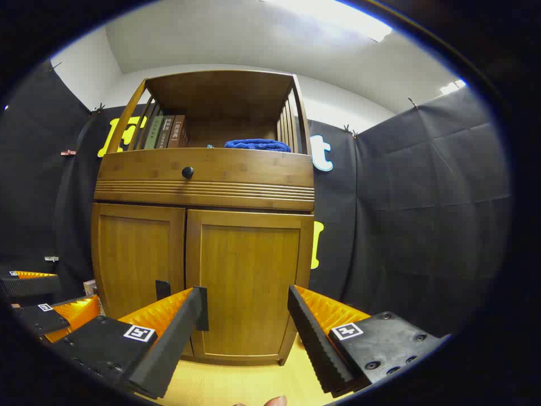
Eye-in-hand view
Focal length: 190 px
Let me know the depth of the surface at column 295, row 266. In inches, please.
14.4 inches
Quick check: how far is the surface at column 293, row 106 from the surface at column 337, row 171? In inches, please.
26.0 inches
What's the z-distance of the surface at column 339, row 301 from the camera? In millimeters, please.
1037 millimeters
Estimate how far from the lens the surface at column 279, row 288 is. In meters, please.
0.354 meters
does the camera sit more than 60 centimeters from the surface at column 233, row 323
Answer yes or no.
no
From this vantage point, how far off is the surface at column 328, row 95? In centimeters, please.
137.1 centimeters
